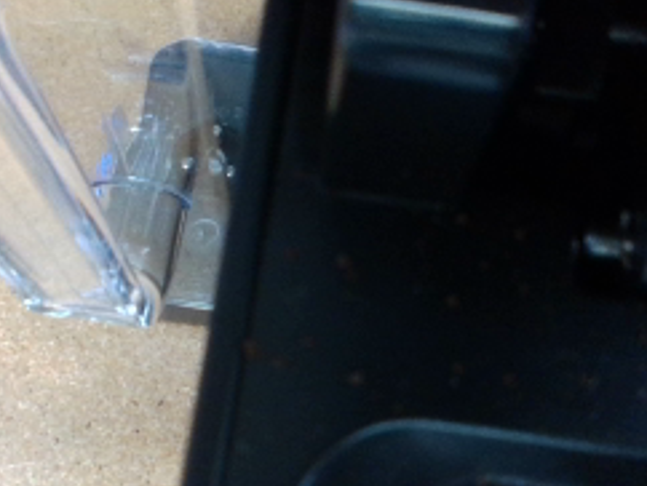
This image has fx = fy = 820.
Less than 6.5 inches from the camera: is that where the point at (594, 247) is? Reply YES or NO.
YES
In three-dimensional space, how far apart are the point at (541, 281) and the point at (316, 206)?
0.7 inches
Give me the direct distance from the point at (626, 351) to the point at (172, 473).
11.0 inches
Depth estimate for the point at (541, 281), please.
2.5 inches
